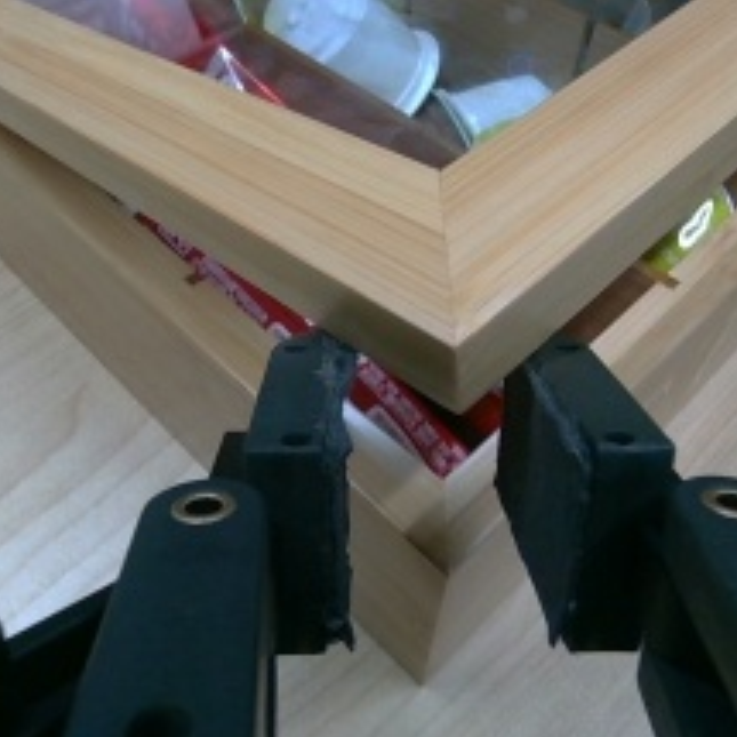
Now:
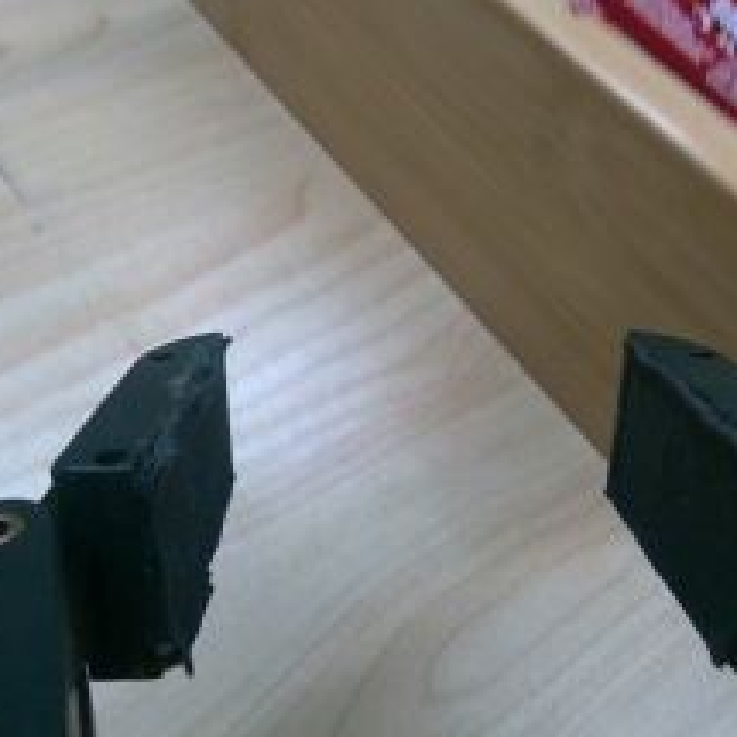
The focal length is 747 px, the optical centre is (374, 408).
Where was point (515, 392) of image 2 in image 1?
hidden
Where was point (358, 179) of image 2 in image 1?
[124, 383]
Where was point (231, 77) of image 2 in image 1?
[8, 298]
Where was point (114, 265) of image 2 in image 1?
out of view
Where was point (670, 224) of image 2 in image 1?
hidden
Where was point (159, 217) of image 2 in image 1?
out of view
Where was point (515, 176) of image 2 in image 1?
[201, 407]
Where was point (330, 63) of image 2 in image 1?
[66, 296]
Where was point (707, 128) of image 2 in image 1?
hidden
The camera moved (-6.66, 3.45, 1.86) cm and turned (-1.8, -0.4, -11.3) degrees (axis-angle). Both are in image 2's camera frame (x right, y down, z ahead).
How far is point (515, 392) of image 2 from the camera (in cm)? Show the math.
Same point in image 1: hidden, so can't triangulate
Depth by eye: about 18.0 cm
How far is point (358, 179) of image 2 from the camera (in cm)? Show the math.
Same point in image 1: (124, 383)
Lens distortion: small
With the camera's turn undone = (124, 383) rotated by (1.8, 0.4, 11.3) degrees = (141, 312)
Shift in x = 141 - 358 = -217 px
Pixels from centre = 141 - 374 = -233 px
Depth = (focal length * move right - pixels from centre * move ahead) / shift = (747 * (-6.66) - (-233) * 1.86) / (-217) = (-4975.02 - (-433.38)) / (-217) = -4541.64 / (-217) = 20.9 cm
